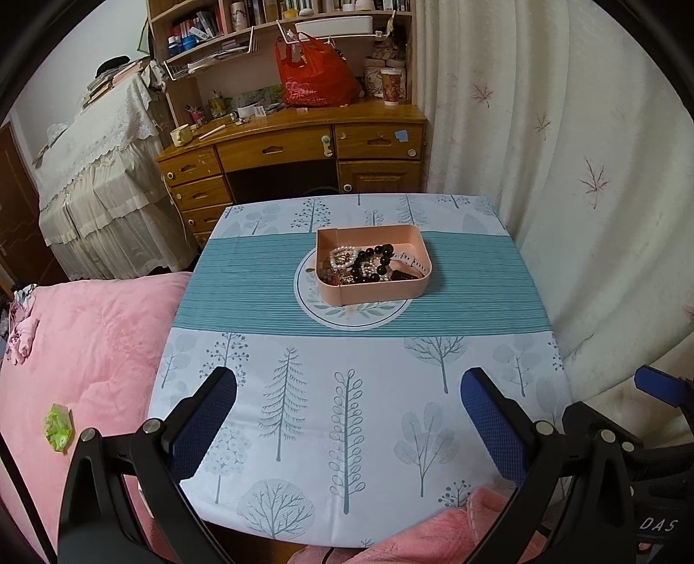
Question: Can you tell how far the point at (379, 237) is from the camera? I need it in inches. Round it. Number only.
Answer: 18

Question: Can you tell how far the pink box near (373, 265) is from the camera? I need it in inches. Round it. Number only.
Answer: 17

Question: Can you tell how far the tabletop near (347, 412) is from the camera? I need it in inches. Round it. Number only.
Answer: 12

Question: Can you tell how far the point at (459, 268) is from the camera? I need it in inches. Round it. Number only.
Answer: 17

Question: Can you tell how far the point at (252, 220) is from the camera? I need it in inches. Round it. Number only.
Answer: 22

